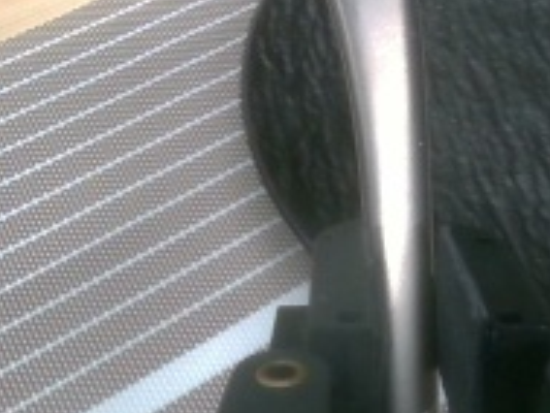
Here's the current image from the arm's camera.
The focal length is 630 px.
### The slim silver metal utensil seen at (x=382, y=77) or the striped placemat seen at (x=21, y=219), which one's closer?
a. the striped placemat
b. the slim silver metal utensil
b

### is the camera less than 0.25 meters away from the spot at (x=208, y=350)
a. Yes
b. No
a

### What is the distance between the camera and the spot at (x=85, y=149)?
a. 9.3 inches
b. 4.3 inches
a

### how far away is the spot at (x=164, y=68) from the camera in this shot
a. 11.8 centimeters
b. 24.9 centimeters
b

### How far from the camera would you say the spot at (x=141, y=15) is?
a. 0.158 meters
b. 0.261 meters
b

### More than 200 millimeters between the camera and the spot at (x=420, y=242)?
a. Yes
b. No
b

